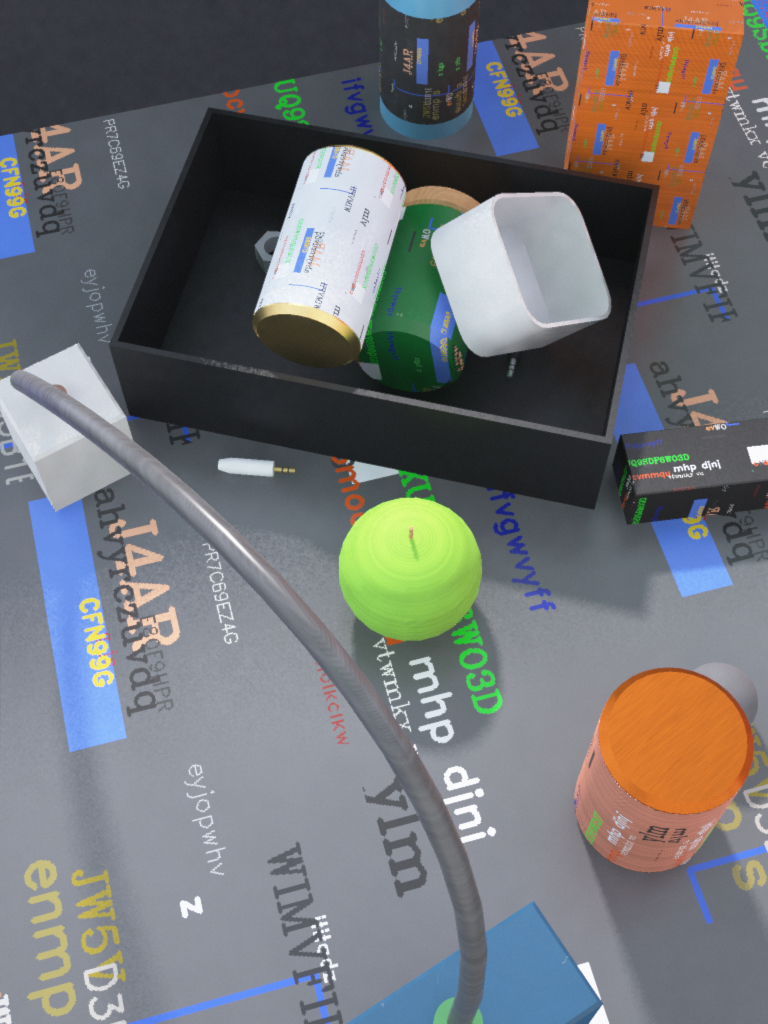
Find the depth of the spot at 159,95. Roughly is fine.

I'd estimate 1227 millimeters.

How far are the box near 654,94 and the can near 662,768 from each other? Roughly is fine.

About 433 millimeters, straight-line.

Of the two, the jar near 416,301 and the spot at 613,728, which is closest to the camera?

The spot at 613,728, it seems.

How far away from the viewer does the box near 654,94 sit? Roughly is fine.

That's 857 millimeters.

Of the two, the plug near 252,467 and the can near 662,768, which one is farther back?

Looks like the plug.

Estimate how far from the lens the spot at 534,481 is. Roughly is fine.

Looks like 836 millimeters.

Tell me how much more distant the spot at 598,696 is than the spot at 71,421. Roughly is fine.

Just about 209 millimeters.

